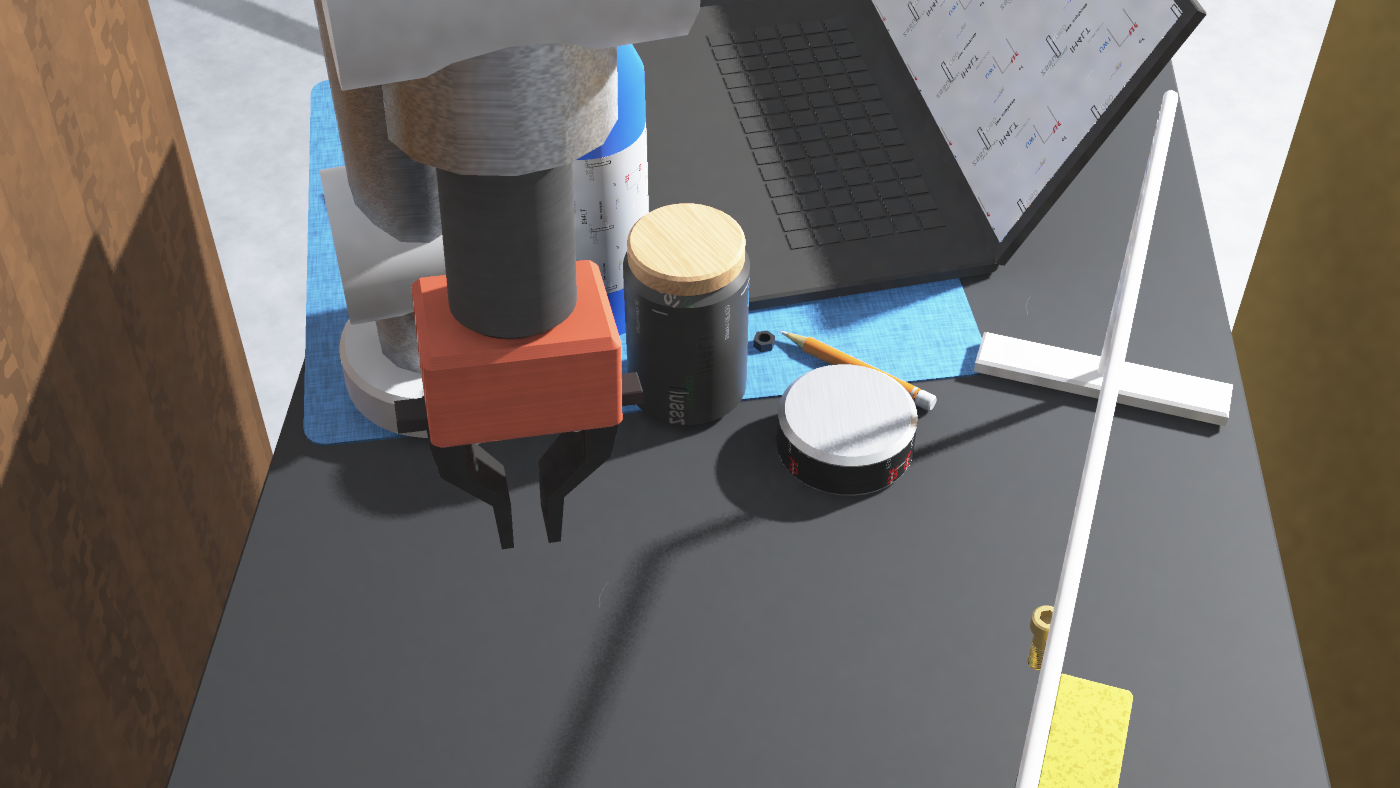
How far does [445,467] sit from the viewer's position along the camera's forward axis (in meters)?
0.584

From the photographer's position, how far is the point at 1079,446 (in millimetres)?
1051

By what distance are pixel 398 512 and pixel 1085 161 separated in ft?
1.626

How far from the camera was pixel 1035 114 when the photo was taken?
114.6cm

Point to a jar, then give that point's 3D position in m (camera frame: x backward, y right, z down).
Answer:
[687, 312], at (-0.983, -0.007, -0.048)

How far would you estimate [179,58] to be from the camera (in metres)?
2.845

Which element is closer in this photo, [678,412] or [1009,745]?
[1009,745]

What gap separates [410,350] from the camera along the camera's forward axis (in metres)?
1.031

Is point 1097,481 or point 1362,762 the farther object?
point 1362,762

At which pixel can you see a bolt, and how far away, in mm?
(1040, 635), 814 mm

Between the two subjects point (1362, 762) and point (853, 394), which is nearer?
point (853, 394)

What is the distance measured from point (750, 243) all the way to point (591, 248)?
0.487 ft

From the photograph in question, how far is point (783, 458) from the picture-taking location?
1032 mm

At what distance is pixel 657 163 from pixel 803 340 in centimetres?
20.6

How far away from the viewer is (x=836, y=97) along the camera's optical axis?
1278 mm

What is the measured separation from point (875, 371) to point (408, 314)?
0.288 m

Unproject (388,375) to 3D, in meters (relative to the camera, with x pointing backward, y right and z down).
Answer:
(-1.043, -0.193, -0.011)

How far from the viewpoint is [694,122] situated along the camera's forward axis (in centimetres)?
125.8

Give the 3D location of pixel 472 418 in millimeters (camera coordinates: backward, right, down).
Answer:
(-556, -75, 8)
